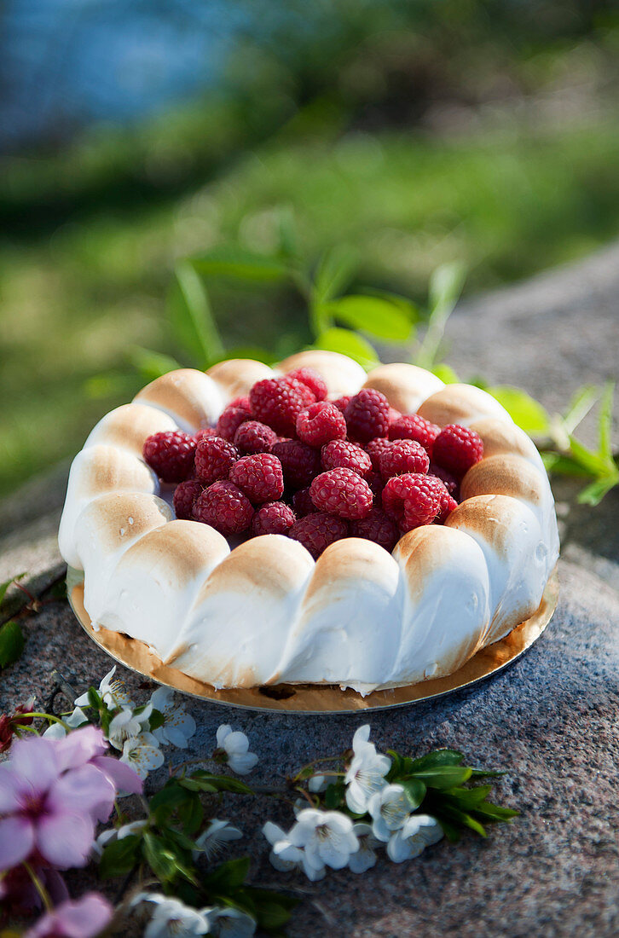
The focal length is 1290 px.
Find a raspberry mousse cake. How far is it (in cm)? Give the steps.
Pixel: (310, 524)
Edges: (63, 516), (554, 527)
Size in the image = sqrt((554 - 63)^2 + (527 - 516)^2) = 491 px
True size: about 19.4 cm
Depth = focal length * true size / size in the image = 1290 * 19.4 / 491 = 51.0 cm
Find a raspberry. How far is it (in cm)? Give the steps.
Pixel: (341, 494)
Edges: (311, 484), (372, 504)
Size in the image = sqrt((372 - 311)^2 + (504 - 484)^2) = 64 px
True size: about 2.4 cm
Depth = focal length * true size / size in the image = 1290 * 2.4 / 64 = 48.4 cm
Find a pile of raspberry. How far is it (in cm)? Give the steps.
Pixel: (315, 466)
Edges: (147, 460), (478, 460)
Size in the image = 478 - 147 = 331 px
True size: about 13.4 cm
Depth = focal length * true size / size in the image = 1290 * 13.4 / 331 = 52.2 cm
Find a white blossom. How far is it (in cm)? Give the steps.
Pixel: (365, 772)
Edges: (359, 813), (368, 726)
Size in the image = sqrt((368 - 359)^2 + (813 - 726)^2) = 87 px
True size: about 3.1 cm
Depth = focal length * true size / size in the image = 1290 * 3.1 / 87 = 46.0 cm
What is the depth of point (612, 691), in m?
0.53
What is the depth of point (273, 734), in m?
0.51
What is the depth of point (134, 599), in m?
0.49
